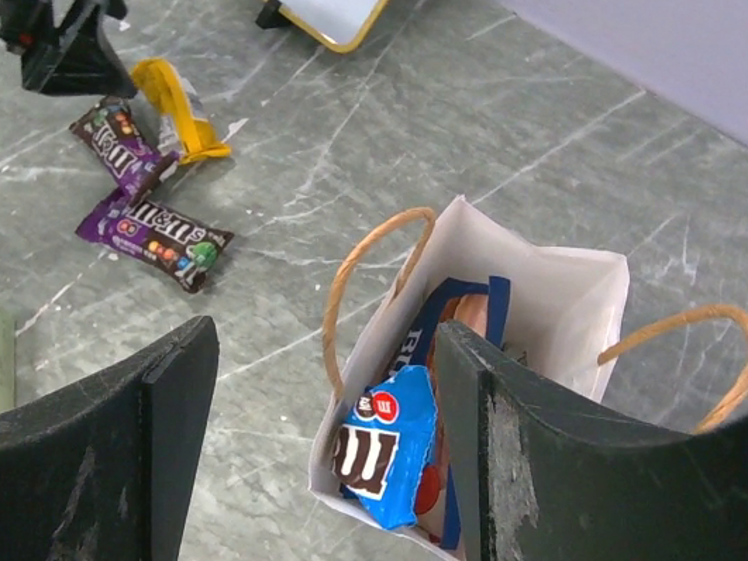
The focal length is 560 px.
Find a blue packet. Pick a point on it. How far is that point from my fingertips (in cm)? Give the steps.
Where the fingertips would meet: at (335, 323), depth ≈ 14.9 cm
Blue packet: at (385, 437), depth ≈ 22.9 cm
Ahead = object depth − fingertip depth = 22.9 − 14.9 = 8.0 cm
Right of the fingertips ≈ 1.9 cm
Down from the fingertips ≈ 5.6 cm
Straight-line distance = √(ahead² + right² + down²) = √(8.0² + 1.9² + 5.6²) = 9.9 cm
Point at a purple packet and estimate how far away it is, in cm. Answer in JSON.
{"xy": [137, 167], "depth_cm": 46.5}
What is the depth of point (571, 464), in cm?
6.4
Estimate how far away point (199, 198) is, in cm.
49.3
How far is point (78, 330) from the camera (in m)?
0.449
